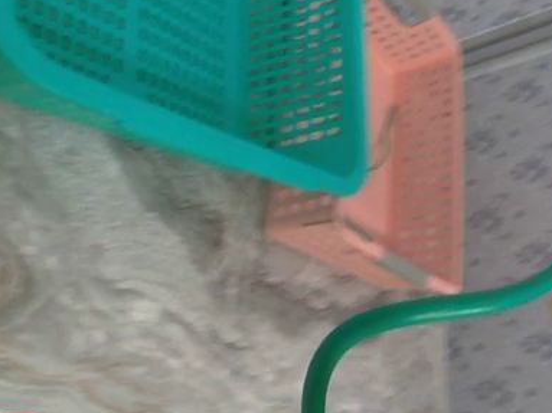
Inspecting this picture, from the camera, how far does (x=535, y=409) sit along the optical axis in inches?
25.92

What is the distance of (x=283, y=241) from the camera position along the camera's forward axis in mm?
466

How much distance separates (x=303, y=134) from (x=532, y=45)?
50.6cm

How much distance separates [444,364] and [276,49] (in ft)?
1.434

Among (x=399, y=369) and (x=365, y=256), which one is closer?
(x=365, y=256)

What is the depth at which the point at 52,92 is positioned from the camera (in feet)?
0.762

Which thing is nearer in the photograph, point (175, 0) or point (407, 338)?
point (175, 0)

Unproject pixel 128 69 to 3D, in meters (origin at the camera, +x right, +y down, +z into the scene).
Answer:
(-0.097, -0.090, 0.389)

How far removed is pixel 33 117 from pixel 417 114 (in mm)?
431

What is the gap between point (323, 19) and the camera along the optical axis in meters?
0.439

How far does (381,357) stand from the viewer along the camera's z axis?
0.567 metres

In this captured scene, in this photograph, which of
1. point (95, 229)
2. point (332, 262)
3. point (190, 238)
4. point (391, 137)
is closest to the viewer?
point (95, 229)

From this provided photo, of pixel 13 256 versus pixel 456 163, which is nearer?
pixel 13 256

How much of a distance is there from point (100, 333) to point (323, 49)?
0.843 ft

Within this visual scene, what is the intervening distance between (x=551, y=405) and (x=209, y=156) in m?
0.576

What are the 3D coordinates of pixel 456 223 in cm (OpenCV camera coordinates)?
(18.2, 1.8, 56.3)

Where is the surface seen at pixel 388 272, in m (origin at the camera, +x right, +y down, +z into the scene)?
(0.101, 0.060, 0.502)

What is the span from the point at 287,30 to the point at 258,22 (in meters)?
0.031

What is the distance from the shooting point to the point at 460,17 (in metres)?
0.775

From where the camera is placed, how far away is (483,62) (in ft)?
2.688

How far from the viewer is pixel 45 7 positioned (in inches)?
13.76

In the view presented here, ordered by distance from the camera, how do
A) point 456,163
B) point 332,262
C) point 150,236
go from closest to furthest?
point 150,236 → point 332,262 → point 456,163

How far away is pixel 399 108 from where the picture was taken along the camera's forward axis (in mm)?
661
